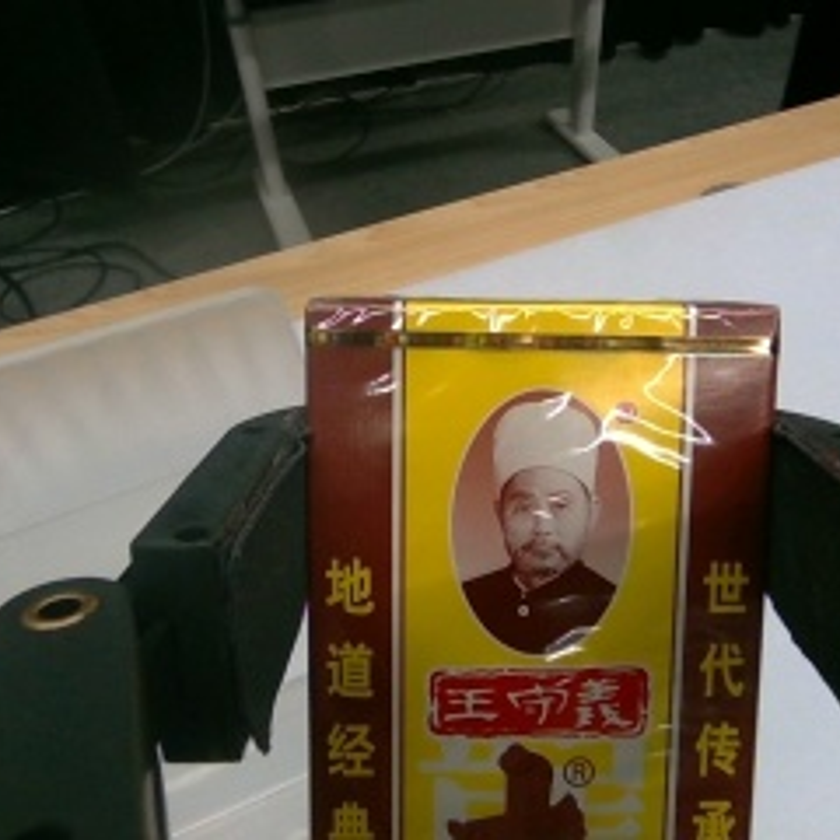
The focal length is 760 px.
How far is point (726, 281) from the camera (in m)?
0.39
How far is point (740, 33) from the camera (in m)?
2.19
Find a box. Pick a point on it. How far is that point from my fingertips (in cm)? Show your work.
Where the fingertips would meet: pixel (527, 471), depth: about 11.4 cm
Box: pixel (540, 432), depth: about 9.0 cm
Ahead = object depth - fingertip depth = 9.0 - 11.4 = -2.4 cm
Right of the fingertips: about 0.0 cm
Down from the fingertips: about -0.6 cm
Total distance = sqrt(ahead^2 + right^2 + down^2) = sqrt((-2.4)^2 + 0.0^2 + (-0.6)^2) = 2.5 cm
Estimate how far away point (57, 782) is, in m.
0.05
